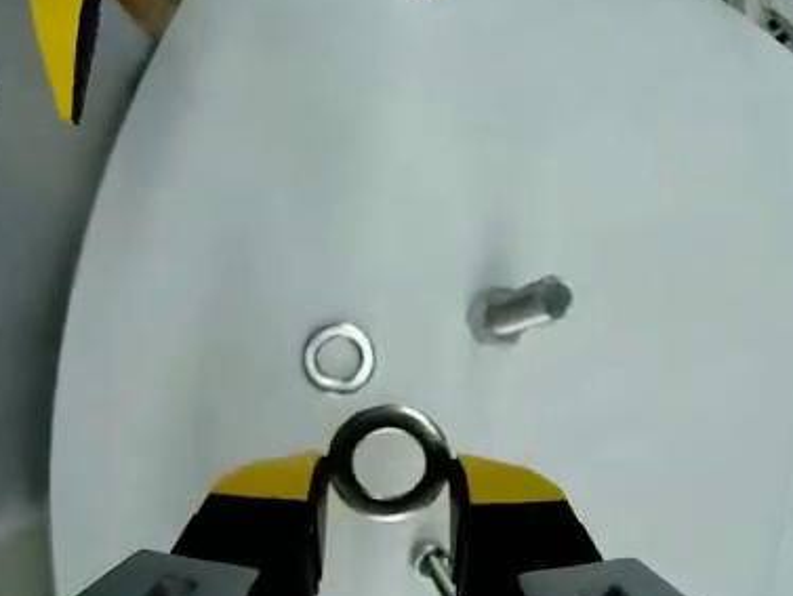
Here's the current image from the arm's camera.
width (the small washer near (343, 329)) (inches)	1.3
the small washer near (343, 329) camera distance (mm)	220
